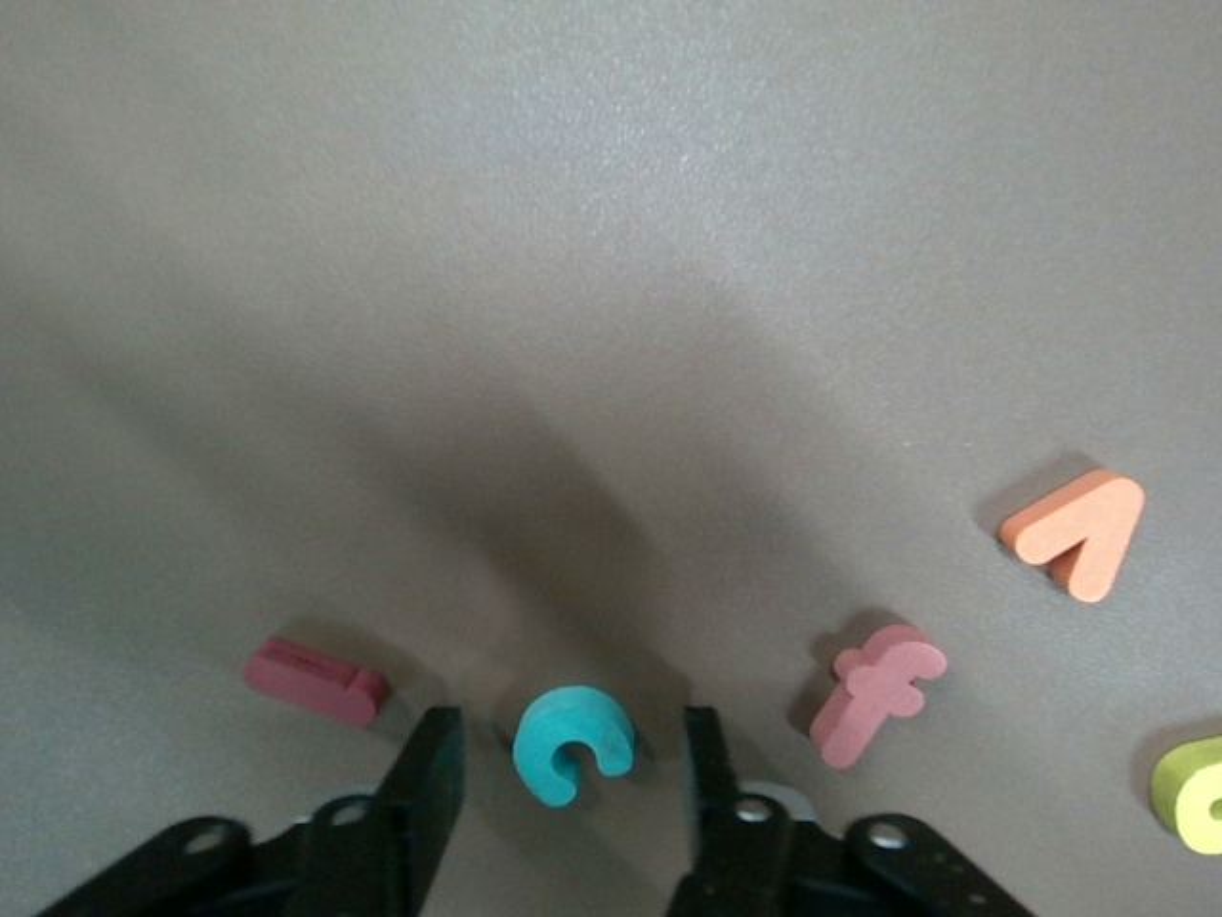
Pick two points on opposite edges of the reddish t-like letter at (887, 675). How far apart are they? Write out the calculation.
Physical size ≈ 3.2 cm
Endpoints: (811, 736), (930, 643)
Size in the image = √((930 - 811)² + (736 - 643)²) = 151 px
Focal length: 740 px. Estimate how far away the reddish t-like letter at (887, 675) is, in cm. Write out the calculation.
Depth = focal length × physical size / size in the image = 740 × 3.2 / 151 = 15.7 cm
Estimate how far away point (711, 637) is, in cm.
15.4
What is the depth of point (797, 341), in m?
0.139
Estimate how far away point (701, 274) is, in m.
0.136
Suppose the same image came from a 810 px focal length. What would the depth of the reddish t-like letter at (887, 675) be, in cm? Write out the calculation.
Depth = focal length × physical size / size in the image = 810 × 3.2 / 151 = 17.2 cm
